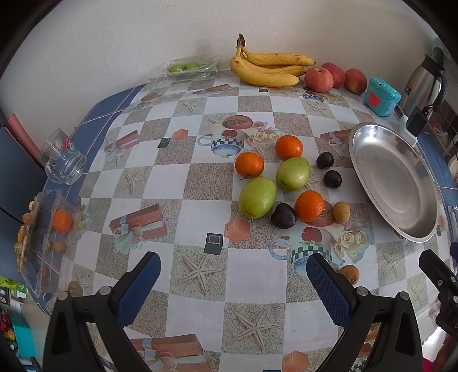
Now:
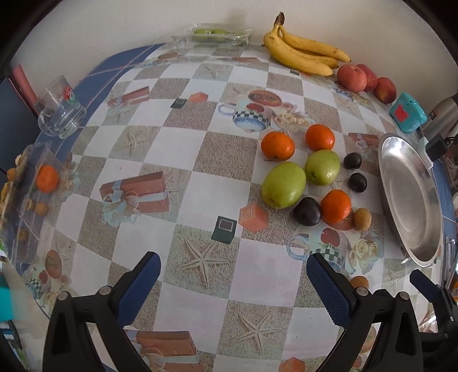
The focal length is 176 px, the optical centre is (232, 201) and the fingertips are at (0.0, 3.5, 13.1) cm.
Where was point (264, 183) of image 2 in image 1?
[239, 199]
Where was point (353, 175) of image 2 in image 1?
[327, 174]
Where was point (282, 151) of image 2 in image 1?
[252, 168]
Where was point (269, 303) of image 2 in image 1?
[262, 301]
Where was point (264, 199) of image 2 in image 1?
[243, 212]
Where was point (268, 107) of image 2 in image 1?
[241, 130]
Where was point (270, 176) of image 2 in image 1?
[243, 192]
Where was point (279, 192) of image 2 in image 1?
[251, 204]
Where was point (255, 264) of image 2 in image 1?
[244, 269]
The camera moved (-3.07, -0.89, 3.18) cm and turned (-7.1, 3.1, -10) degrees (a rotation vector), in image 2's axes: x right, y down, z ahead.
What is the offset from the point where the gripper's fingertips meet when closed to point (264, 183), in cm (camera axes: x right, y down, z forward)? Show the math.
Match in image 1: (239, 199)
Lens distortion: small
With the camera's turn undone = (239, 199) rotated by (7.1, -3.1, 10) degrees = (232, 178)
Parallax in x = 232 - 264 = -32 px
Pixels from centre = 232 - 232 = 0 px
Depth = (focal length * move right - pixels from centre * move ahead) / parallax = (176 * (-3.07) - 0 * 3.18) / (-32) = (-540.32 - 0) / (-32) = -540.32 / (-32) = 16.9 cm
Right of the camera = (x - centre x) * depth / focal length = (264 - 232) * 16.9 / 176 = 3.1 cm
Down from the camera = (y - centre y) * depth / focal length = (183 - 201) * 16.9 / 176 = -1.7 cm
From the fingertips = (right, down, depth) - fingertips = (3.1, -1.7, 16.9) - (0.0, 3.5, 13.1) = (3.1, -5.2, 3.8) cm
Between the fingers? no
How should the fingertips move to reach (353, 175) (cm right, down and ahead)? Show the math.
Match in image 1: (327, 174)
Lens distortion: too large to triangulate
Depth ~ 18.4 cm
Right of the camera ~ 15.4 cm
Down from the camera ~ -3.3 cm
From the fingertips = (right, down, depth) - fingertips = (15.4, -3.3, 18.4) - (0.0, 3.5, 13.1) = (15.4, -6.8, 5.3) cm
Between the fingers? no
